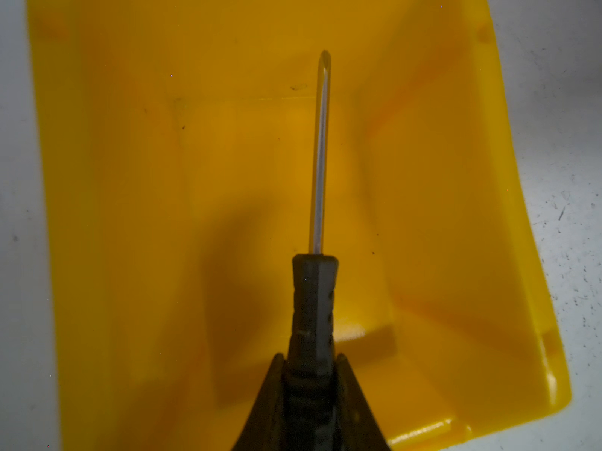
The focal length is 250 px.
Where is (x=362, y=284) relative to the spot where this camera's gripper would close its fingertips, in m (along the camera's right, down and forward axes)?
(0.032, -0.018, 0.045)

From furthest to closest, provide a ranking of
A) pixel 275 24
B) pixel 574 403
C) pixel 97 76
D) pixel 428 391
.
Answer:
pixel 574 403, pixel 428 391, pixel 275 24, pixel 97 76

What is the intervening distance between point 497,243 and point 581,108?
21.2 cm

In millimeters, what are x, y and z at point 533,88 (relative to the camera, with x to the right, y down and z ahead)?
(171, -94, 179)

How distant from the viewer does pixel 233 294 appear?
0.129 metres

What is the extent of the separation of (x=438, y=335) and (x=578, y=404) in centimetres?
15.6

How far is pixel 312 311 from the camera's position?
0.256 ft

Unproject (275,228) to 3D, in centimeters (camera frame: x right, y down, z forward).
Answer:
(-1.3, 0.1, 13.5)

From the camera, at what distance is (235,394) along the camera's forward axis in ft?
0.413

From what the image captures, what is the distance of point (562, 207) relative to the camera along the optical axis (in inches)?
6.92

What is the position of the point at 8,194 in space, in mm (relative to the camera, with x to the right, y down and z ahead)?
(-130, -13, 116)

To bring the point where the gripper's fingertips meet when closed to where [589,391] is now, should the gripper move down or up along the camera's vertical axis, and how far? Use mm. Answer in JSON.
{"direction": "down", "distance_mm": 56}

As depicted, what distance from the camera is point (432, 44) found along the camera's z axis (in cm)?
8.6

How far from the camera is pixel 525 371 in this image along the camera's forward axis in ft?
0.241

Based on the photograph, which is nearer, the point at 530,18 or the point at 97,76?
the point at 97,76

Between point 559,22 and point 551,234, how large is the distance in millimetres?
158

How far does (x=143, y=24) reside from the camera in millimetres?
80

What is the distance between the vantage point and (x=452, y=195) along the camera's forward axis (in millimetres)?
88

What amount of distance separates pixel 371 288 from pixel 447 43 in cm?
10.7

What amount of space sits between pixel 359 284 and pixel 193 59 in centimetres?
12.5

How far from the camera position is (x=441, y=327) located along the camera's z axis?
0.341 feet

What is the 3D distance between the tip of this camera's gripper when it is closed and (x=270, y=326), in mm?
40

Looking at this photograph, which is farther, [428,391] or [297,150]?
[297,150]

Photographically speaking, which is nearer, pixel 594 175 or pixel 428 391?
pixel 428 391

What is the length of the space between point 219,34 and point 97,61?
0.045 m

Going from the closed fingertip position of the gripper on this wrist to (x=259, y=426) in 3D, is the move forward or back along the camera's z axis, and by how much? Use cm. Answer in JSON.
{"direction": "back", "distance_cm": 3.1}

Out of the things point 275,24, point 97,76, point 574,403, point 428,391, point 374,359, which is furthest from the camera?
point 574,403
